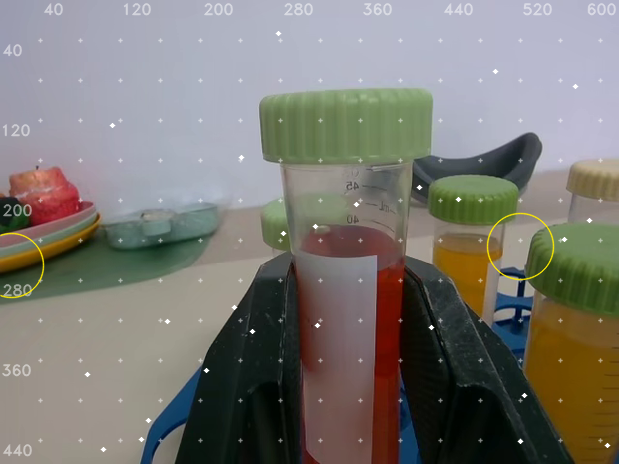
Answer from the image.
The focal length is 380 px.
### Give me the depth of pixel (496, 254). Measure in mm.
It's roughly 157 millimeters from the lens.

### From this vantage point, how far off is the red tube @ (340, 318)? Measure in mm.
Close to 78 millimeters.

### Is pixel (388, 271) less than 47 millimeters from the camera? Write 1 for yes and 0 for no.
0

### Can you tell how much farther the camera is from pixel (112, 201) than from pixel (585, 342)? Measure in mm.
Around 483 millimeters, I think.

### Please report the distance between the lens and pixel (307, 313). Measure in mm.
Approximately 82 millimeters.

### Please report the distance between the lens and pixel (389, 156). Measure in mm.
It's 69 millimeters away.

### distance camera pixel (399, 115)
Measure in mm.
It's roughly 67 millimeters from the lens.

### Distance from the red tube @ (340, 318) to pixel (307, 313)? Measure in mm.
roughly 8 millimeters

